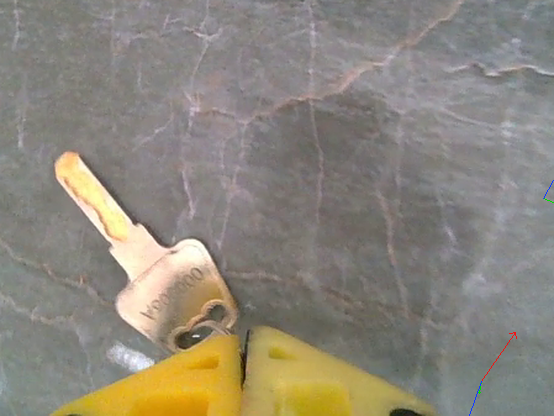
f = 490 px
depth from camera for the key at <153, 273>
Roughly 10.7 centimetres.
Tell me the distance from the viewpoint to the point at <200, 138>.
Roughly 10.3 centimetres.
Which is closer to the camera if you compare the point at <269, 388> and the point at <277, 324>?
The point at <269, 388>.
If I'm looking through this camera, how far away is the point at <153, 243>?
Roughly 10.6 centimetres.
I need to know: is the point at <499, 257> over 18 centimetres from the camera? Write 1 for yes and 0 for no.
0
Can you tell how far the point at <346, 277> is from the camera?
Roughly 10.5 centimetres.
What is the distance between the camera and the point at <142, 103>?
Roughly 10.3 centimetres.
